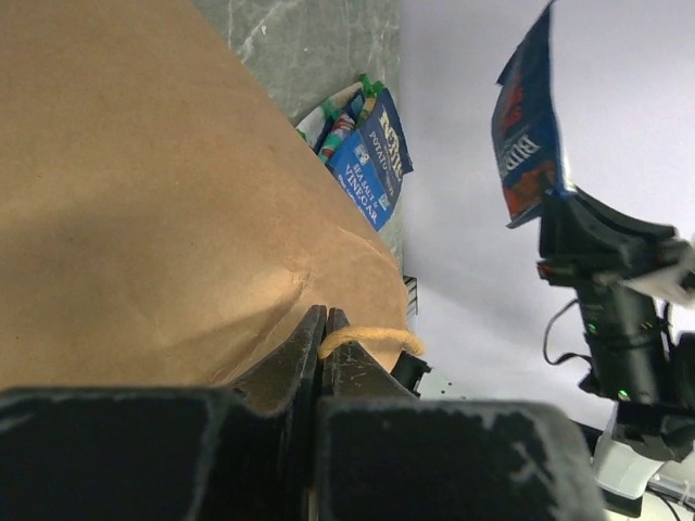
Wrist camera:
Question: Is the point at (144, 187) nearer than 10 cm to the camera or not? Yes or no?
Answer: No

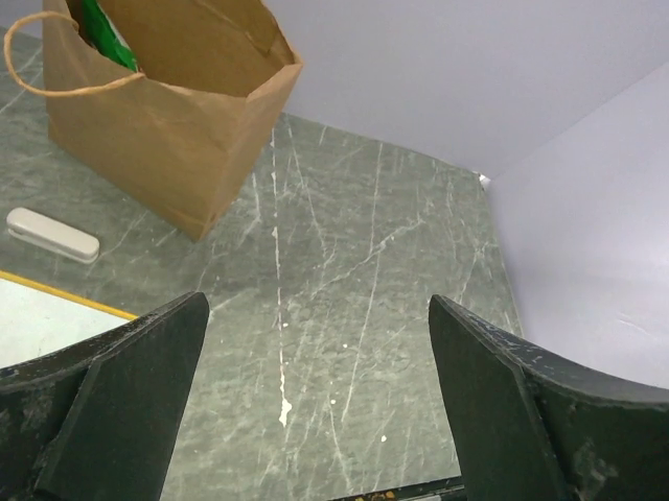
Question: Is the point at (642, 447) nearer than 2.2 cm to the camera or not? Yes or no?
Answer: No

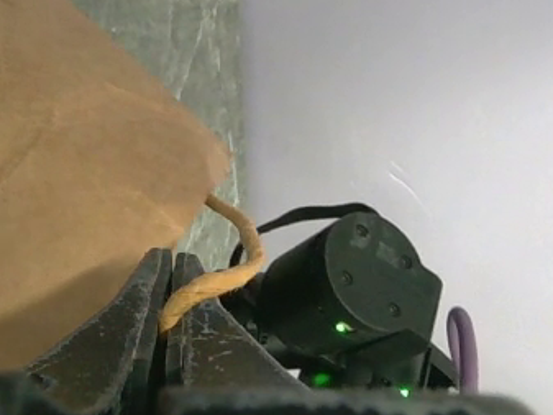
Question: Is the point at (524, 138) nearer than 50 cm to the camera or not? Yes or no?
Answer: No

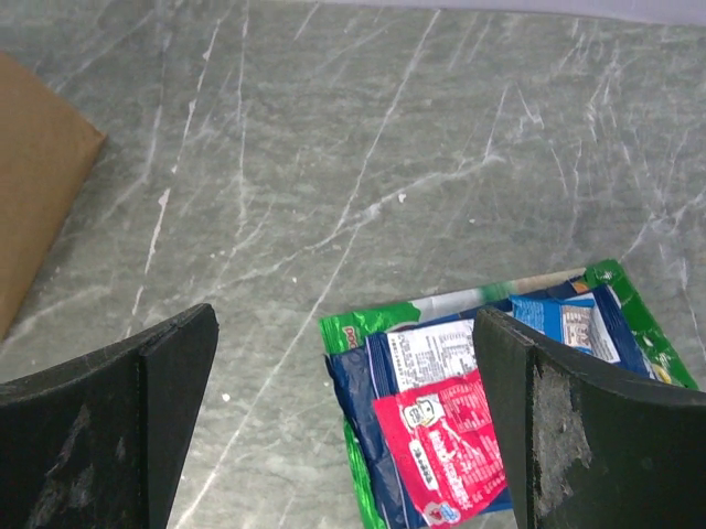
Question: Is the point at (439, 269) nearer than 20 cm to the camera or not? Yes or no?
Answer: No

